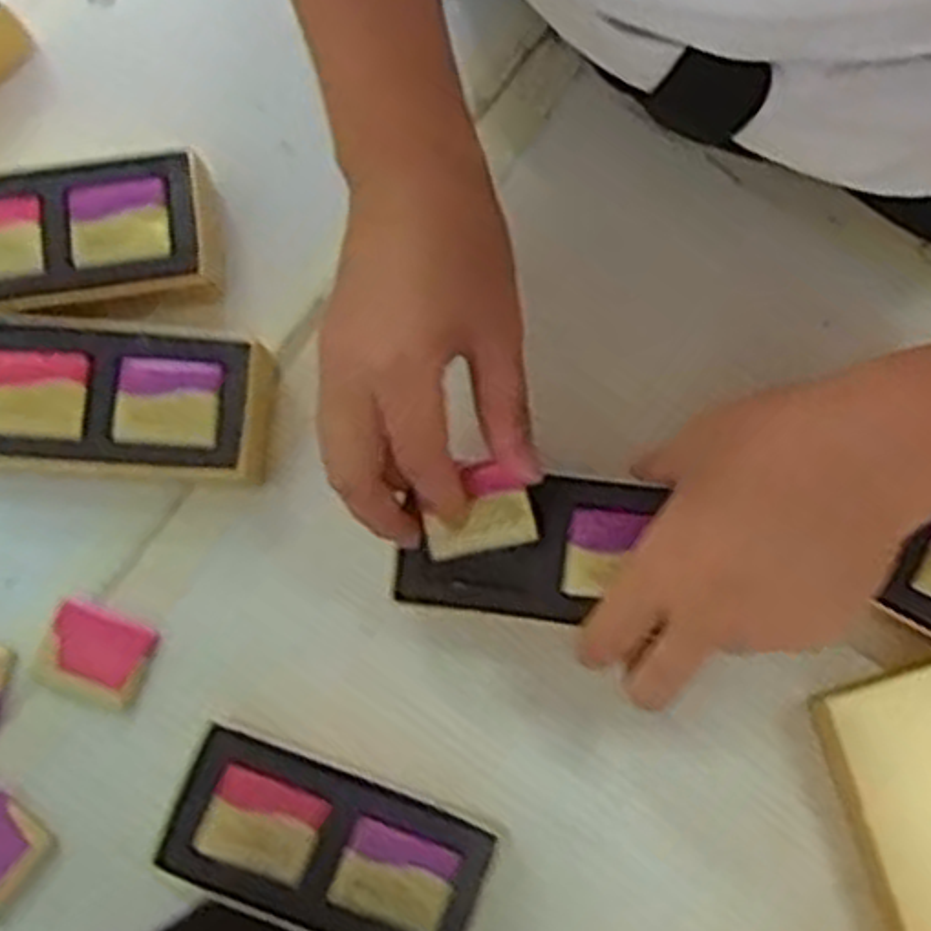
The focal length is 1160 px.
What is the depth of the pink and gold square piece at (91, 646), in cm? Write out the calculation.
Edges: (45, 634), (146, 676)
Actual size ≈ 4.2 cm
Size in pixels = √((146 − 45)² + (676 − 634)²) = 109 px
Depth = focal length × actual size ÷ size in pixels = 1160 × 4.2 ÷ 109 = 44.7 cm
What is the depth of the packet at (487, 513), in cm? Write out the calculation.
Edges: (422, 528), (532, 506)
Actual size ≈ 3.9 cm
Size in pixels = √((532 − 422)² + (528 − 506)²) = 112 px
Depth = focal length × actual size ÷ size in pixels = 1160 × 3.9 ÷ 112 = 40.4 cm
